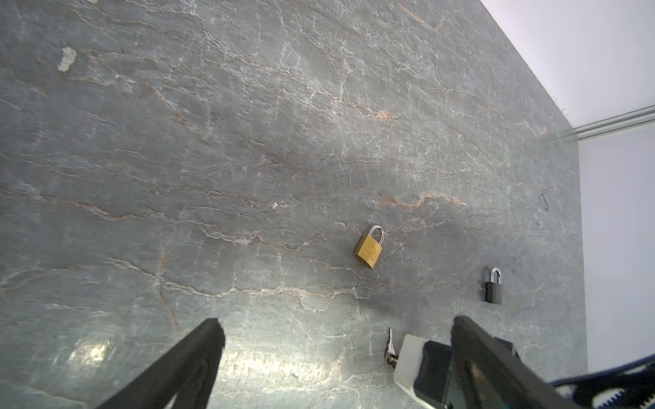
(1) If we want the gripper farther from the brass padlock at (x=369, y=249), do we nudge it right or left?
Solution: left
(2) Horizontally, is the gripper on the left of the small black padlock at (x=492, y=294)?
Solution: yes
